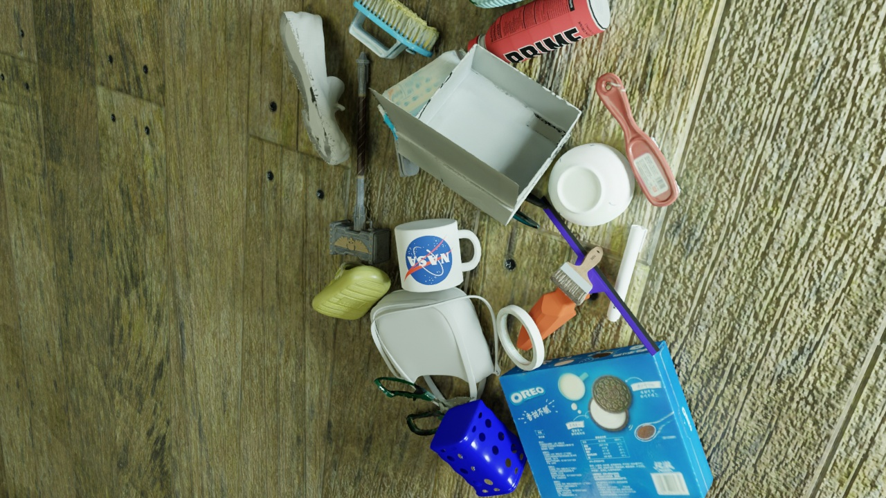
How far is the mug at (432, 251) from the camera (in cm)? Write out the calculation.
Edges: (397, 255), (481, 255)
Physical span parallel to the image plane ≈ 12.3 cm
Apparent span = 481 - 397 = 84 px
Focal length ≈ 640 px
Distance = focal length · physical span / apparent span = 640 · 12.3 / 84 = 93.7 cm
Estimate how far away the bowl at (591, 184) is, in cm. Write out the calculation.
Edges: (548, 184), (635, 184)
Physical span parallel to the image plane ≈ 10.9 cm
Apparent span = 635 - 548 = 87 px
Distance = focal length · physical span / apparent span = 640 · 10.9 / 87 = 80.2 cm
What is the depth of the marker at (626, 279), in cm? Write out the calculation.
Edges: (640, 225), (612, 321)
Physical span parallel to the image plane ≈ 12.8 cm
Apparent span = √((640 - 612)² + (321 - 225)²) = 100 px
Distance = focal length · physical span / apparent span = 640 · 12.8 / 100 = 81.9 cm
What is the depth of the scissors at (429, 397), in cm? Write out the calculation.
Edges: (375, 379), (464, 403)
Physical span parallel to the image plane ≈ 14.9 cm
Apparent span = √((464 - 375)² + (403 - 379)²) = 92 px
Distance = focal length · physical span / apparent span = 640 · 14.9 / 92 = 103.7 cm
